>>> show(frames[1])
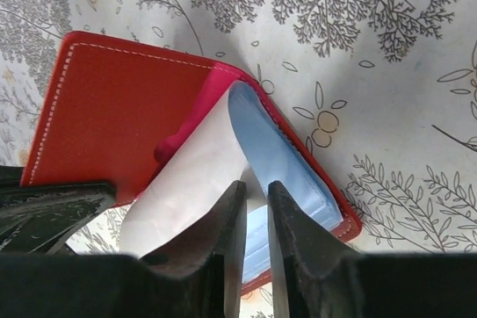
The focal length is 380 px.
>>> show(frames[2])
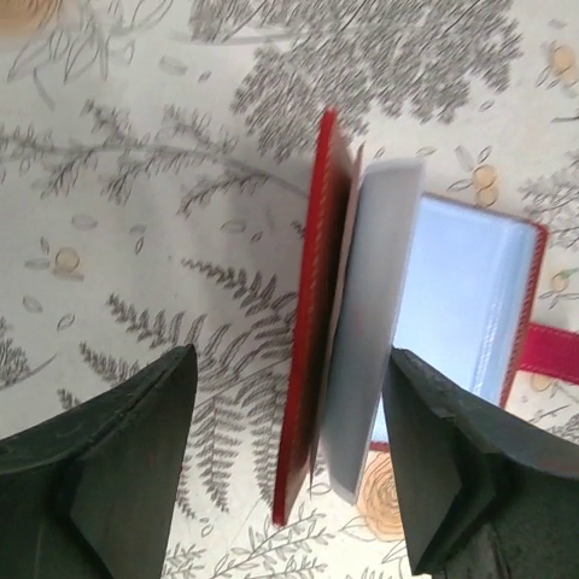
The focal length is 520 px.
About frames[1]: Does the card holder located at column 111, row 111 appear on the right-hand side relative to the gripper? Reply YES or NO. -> NO
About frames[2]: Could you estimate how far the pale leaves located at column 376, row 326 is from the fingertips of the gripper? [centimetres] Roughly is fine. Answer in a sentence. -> From the end effector fingertips to the pale leaves located at column 376, row 326 it is 3 centimeters.
